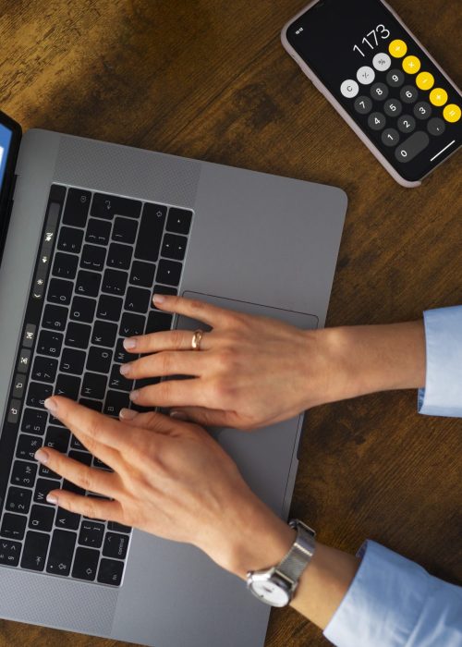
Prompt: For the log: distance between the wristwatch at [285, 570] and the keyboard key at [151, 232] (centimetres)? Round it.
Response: 25 centimetres

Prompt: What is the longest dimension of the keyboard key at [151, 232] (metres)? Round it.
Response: 0.04 metres

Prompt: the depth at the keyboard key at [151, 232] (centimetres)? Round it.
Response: 77 centimetres

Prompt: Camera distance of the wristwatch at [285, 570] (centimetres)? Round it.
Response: 74 centimetres

